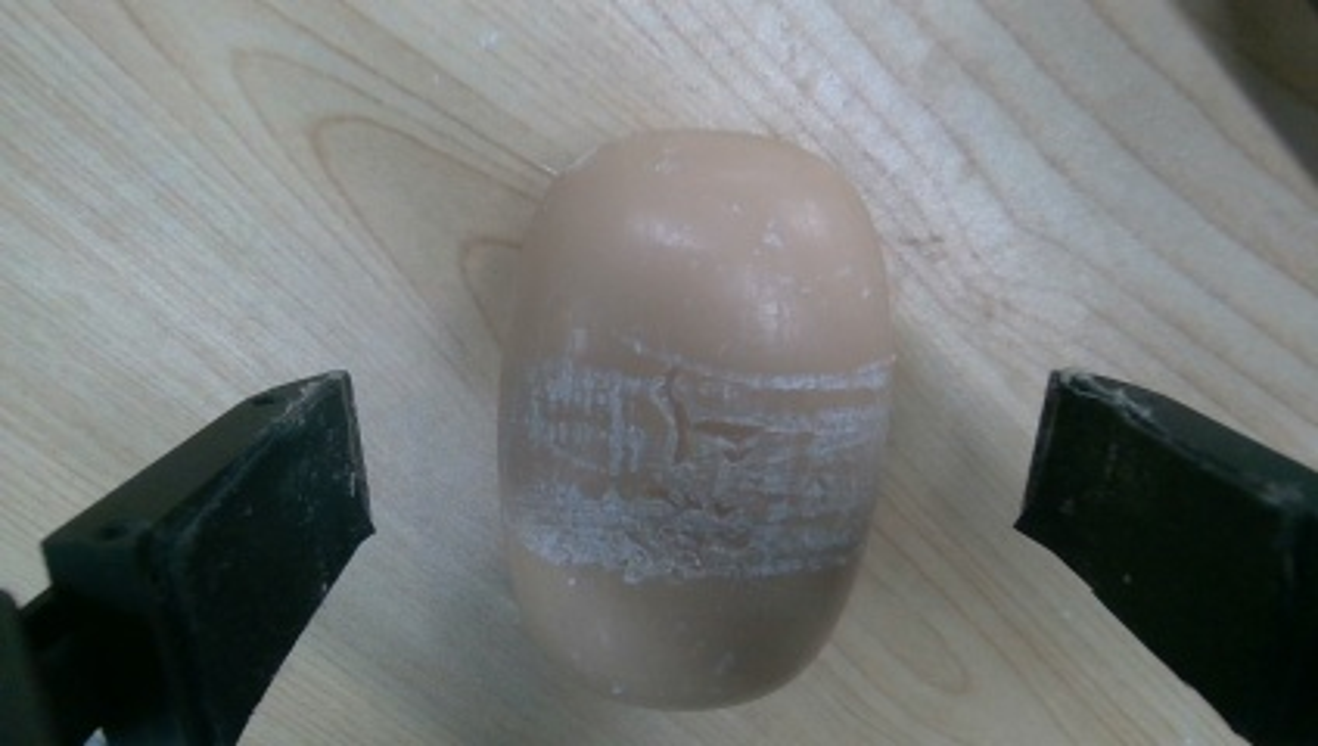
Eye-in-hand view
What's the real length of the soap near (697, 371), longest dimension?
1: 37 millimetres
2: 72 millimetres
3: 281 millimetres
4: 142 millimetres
2: 72 millimetres
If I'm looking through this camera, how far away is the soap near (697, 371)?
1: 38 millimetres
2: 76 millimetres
2: 76 millimetres
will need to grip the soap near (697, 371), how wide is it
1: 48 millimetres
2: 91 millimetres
1: 48 millimetres
